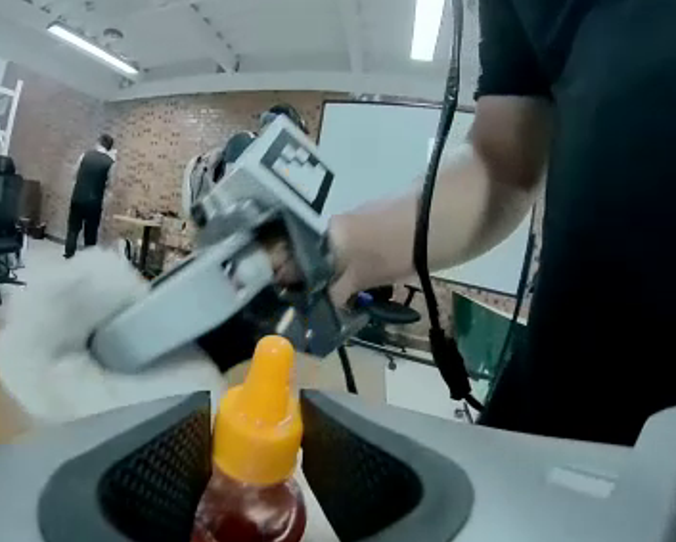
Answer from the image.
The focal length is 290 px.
Query: which one closer to camera, the spot at (487, 362) or the spot at (198, 102)? Tell me briefly.
Result: The spot at (487, 362) is the nearer one.
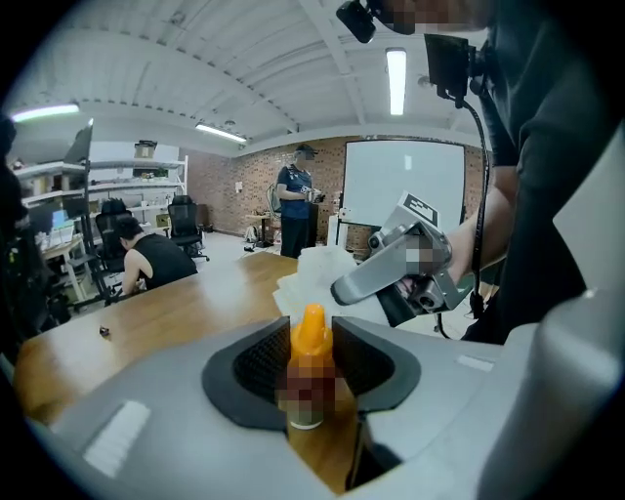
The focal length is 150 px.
Query: which one closer to camera, the spot at (187, 250) or the spot at (310, 133)? Tell me briefly.
Result: The spot at (187, 250) is the nearer one.
